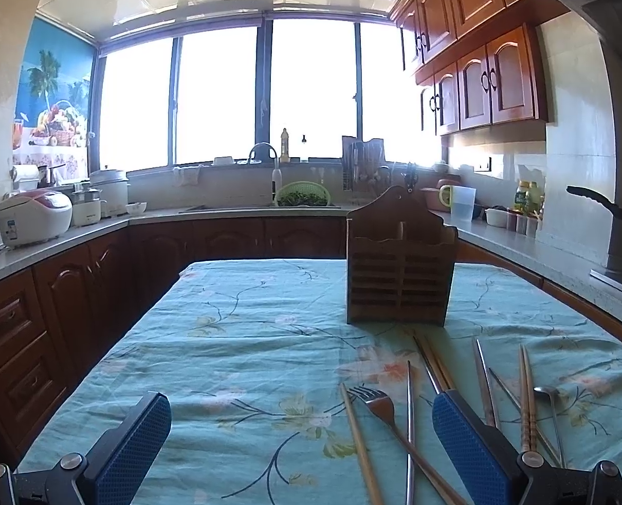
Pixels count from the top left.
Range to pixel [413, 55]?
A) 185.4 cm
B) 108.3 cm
A
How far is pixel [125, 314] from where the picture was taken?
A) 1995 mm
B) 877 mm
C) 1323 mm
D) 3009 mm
C
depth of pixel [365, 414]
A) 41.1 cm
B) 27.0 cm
B
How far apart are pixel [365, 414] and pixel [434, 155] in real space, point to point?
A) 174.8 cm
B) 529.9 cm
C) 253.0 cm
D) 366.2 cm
C
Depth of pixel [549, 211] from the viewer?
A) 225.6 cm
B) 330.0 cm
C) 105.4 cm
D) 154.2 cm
C
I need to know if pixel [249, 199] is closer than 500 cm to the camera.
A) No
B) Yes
B
